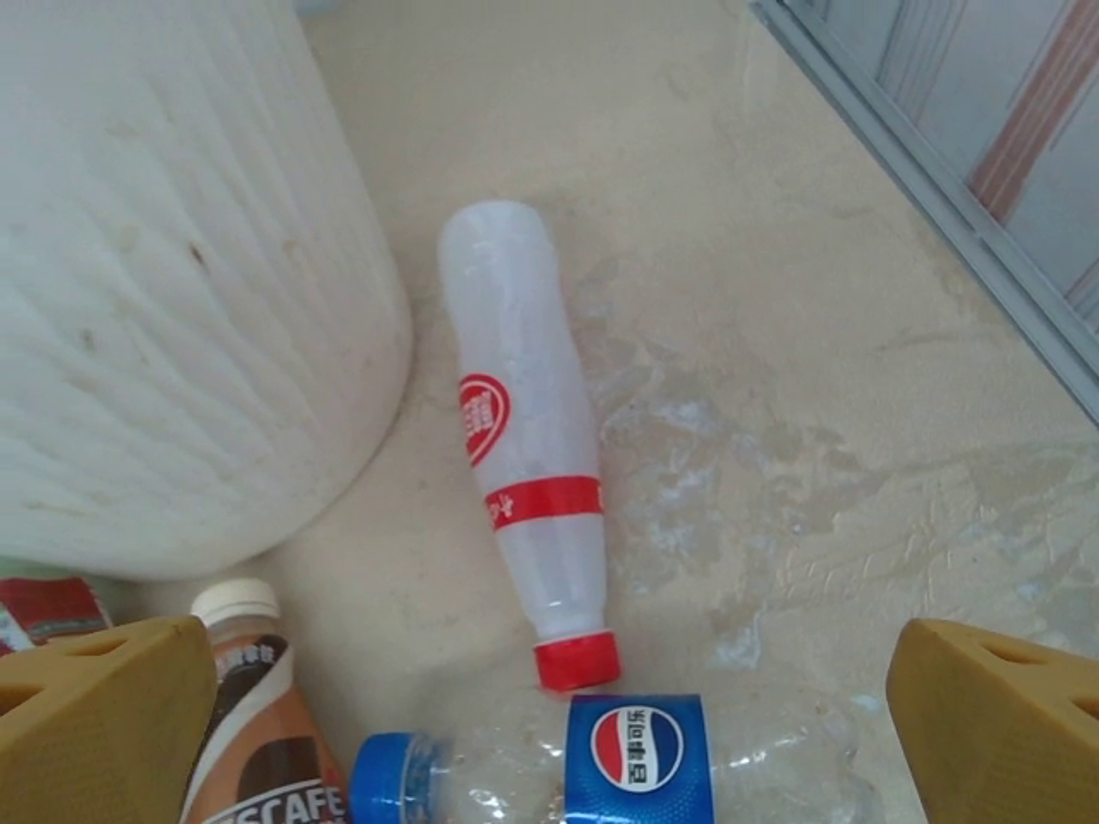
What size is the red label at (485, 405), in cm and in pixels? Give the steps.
True size ≈ 3.0 cm
Opposite edges: (480, 375), (492, 447)
Size in pixels = √((492 - 480)² + (447 - 375)²) = 73 px
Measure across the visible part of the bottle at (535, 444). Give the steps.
True size ≈ 5.0 cm
Opposite edges: (468, 456), (594, 435)
Size in pixels = √((594 - 468)² + (456 - 435)²) = 128 px
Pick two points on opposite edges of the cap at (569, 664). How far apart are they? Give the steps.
True size ≈ 2.8 cm
Opposite edges: (540, 671), (617, 654)
Size in pixels = √((617 - 540)² + (671 - 654)²) = 79 px
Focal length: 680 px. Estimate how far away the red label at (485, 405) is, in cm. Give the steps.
Depth = focal length × true size / size in pixels = 680 × 3.0 / 73 = 27.9 cm
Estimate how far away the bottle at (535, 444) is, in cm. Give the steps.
Depth = focal length × true size / size in pixels = 680 × 5.0 / 128 = 26.6 cm
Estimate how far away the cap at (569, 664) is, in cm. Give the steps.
Depth = focal length × true size / size in pixels = 680 × 2.8 / 79 = 24.1 cm
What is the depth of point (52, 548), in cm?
23.9
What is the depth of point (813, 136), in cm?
37.3
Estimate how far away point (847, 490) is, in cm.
28.0
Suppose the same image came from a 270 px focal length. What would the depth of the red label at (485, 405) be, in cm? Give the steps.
Depth = focal length × true size / size in pixels = 270 × 3.0 / 73 = 11.1 cm
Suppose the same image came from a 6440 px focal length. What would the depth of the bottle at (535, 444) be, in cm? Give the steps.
Depth = focal length × true size / size in pixels = 6440 × 5.0 / 128 = 251.6 cm
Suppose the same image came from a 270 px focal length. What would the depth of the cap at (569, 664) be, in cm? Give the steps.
Depth = focal length × true size / size in pixels = 270 × 2.8 / 79 = 9.6 cm
